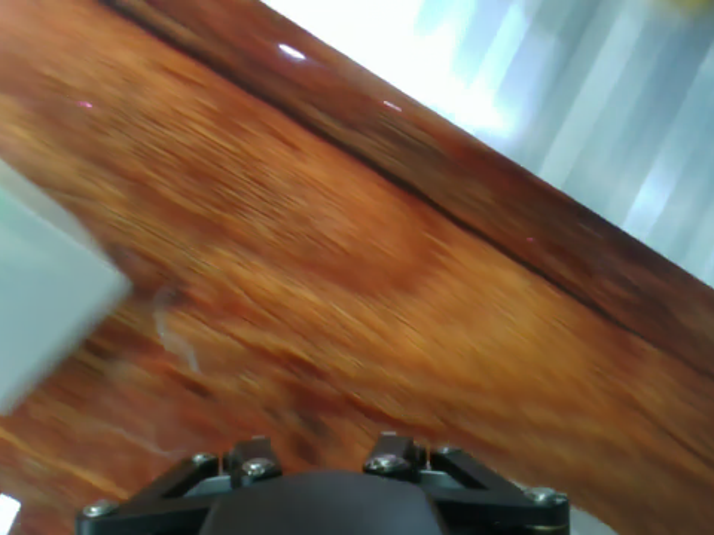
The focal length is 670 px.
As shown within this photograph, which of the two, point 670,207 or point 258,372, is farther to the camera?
point 670,207

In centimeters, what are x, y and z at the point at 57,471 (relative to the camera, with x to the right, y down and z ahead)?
(-21.5, 14.7, 47.9)

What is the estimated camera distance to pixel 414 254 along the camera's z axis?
51.7 centimetres

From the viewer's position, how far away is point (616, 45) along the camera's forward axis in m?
0.539

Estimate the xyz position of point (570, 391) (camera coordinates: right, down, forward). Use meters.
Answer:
(0.169, 0.099, 0.542)

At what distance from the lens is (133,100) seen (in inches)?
18.75

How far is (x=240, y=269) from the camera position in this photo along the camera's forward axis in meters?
0.495

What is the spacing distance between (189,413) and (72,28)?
0.287 meters

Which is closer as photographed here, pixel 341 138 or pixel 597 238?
pixel 341 138

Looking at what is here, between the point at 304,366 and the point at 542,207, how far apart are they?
0.732 feet

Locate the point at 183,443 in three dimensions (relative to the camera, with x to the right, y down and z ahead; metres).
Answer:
(-0.128, 0.130, 0.493)

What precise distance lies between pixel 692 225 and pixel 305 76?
0.332 m

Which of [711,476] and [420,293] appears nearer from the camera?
[420,293]

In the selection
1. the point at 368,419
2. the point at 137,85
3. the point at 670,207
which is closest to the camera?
the point at 137,85

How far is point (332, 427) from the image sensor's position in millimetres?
511

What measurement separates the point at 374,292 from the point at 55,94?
0.269 m

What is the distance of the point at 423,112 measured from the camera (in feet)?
1.685

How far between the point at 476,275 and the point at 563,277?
7.0 centimetres

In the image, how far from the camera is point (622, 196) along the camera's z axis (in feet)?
1.786

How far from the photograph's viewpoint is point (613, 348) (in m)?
0.547

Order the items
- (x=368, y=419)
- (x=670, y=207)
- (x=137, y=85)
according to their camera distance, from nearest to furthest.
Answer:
(x=137, y=85), (x=368, y=419), (x=670, y=207)

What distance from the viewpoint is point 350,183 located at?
0.506 m

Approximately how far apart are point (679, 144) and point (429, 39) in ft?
0.723
